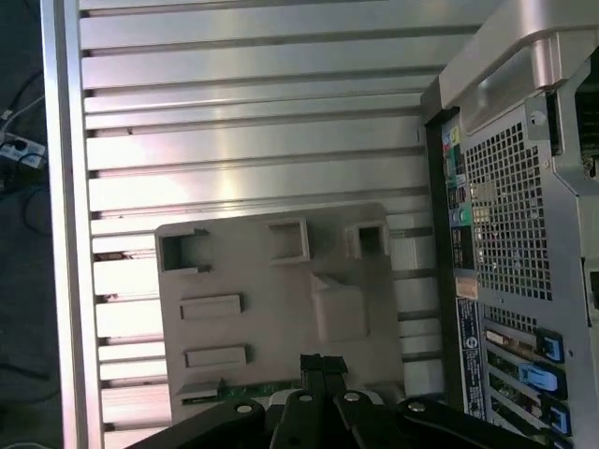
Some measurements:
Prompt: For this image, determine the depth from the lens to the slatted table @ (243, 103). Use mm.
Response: From the lens, the slatted table @ (243, 103) is about 356 mm away.

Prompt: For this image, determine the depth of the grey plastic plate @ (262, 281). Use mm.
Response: From the lens, the grey plastic plate @ (262, 281) is about 342 mm away.

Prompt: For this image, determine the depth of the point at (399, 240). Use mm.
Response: From the lens, the point at (399, 240) is about 355 mm away.

